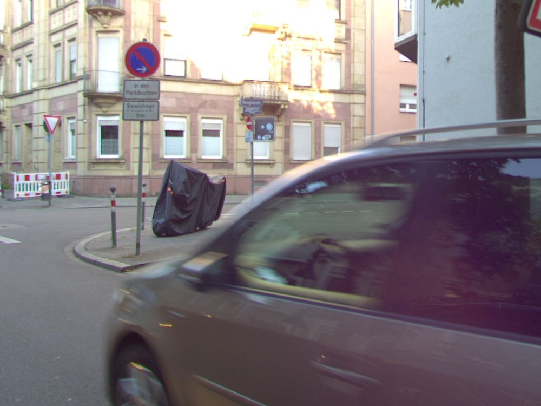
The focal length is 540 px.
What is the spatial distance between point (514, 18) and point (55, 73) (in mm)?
26667

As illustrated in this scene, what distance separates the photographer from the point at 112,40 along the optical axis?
23951mm

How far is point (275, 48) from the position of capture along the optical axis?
2566 cm

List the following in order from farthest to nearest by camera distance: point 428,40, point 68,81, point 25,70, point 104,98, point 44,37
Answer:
1. point 25,70
2. point 44,37
3. point 68,81
4. point 104,98
5. point 428,40

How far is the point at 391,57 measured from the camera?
27.9 m

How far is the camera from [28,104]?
2976 cm

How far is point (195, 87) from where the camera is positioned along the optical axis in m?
24.8

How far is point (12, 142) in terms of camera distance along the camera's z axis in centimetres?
3162

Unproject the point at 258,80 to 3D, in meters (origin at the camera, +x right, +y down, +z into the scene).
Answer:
(-0.49, -5.72, 25.81)

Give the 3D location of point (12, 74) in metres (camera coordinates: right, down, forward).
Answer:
(-14.26, -7.01, 31.58)

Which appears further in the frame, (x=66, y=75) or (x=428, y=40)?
(x=66, y=75)

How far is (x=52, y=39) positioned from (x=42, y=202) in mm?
8615

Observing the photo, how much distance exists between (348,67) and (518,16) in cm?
2365

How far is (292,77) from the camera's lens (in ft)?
86.5

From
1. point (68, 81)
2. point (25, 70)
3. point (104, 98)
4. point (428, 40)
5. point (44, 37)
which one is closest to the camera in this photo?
point (428, 40)

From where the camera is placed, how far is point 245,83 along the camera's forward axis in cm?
2435

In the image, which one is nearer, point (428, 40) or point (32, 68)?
point (428, 40)

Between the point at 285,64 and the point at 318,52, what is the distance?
1891 mm

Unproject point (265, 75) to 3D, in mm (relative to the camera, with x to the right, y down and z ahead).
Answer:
(-162, -5969, 25842)

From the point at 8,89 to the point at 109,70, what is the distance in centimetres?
1080

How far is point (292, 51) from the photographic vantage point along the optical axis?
26.3 metres

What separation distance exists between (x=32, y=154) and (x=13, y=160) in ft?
11.2
